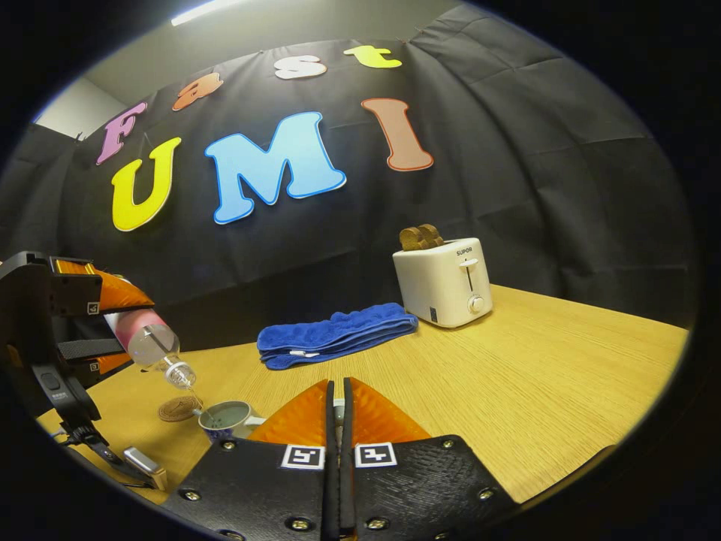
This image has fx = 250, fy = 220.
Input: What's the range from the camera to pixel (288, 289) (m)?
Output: 0.612 m
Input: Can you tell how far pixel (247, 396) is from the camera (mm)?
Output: 300 mm
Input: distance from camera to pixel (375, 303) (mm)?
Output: 646 mm
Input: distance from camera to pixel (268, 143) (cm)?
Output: 59.5 cm
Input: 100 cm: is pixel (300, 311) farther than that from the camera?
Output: no
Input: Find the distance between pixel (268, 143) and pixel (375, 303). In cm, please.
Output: 62.2 cm
